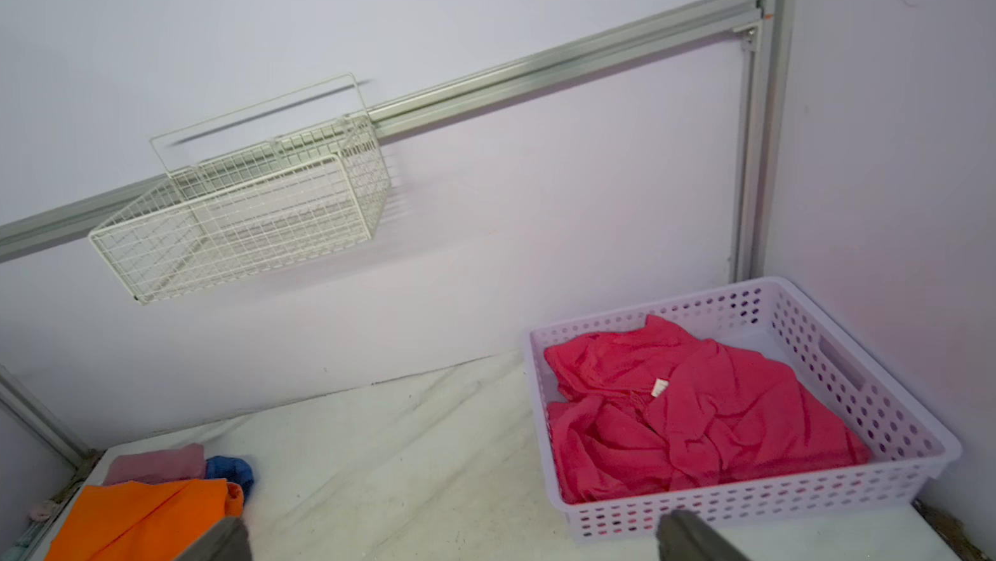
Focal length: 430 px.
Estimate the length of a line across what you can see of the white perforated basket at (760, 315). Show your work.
Actual size ~ 27.2 cm
Opposite edges: (729, 285), (756, 520)
Size in the image = sqrt((756 - 729)**2 + (520 - 285)**2) = 237 px
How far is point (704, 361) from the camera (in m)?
0.535
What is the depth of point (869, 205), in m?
0.403
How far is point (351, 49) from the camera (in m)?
0.476
